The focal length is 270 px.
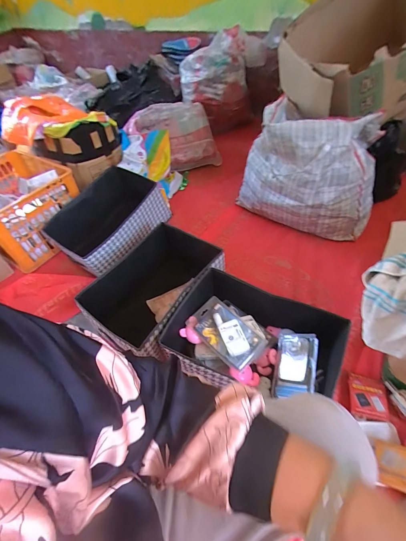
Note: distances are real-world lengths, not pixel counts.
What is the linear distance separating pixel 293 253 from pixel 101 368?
99.0 cm

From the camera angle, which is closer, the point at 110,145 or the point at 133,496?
the point at 133,496

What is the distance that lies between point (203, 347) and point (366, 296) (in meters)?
0.437

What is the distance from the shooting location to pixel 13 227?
1.081 meters

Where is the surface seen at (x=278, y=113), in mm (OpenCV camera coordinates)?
(254, -531, 906)

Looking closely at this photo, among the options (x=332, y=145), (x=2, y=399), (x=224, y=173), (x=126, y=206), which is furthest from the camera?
(x=224, y=173)

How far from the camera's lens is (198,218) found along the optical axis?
1.310 meters

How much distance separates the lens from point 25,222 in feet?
3.623

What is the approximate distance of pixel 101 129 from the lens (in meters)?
1.210

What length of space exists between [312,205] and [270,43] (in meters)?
1.093

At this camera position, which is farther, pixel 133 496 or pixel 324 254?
pixel 324 254

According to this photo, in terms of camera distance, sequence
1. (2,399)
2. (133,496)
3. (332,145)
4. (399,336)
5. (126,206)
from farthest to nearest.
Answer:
(126,206)
(332,145)
(399,336)
(133,496)
(2,399)

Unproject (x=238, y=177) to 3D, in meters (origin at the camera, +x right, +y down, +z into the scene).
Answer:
(0.185, -0.486, 1.400)

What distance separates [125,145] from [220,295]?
100.1cm

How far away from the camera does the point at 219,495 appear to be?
22.1cm

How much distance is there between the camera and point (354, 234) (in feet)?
3.621

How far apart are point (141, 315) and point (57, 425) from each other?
0.858 m

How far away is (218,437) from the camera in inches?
9.17

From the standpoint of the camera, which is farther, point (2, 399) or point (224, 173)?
point (224, 173)

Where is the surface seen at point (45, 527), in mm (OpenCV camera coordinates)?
(-80, 131, 136)

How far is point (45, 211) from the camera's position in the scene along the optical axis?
115.4 cm

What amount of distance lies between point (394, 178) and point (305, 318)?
2.857 ft

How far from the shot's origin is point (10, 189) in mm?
1537
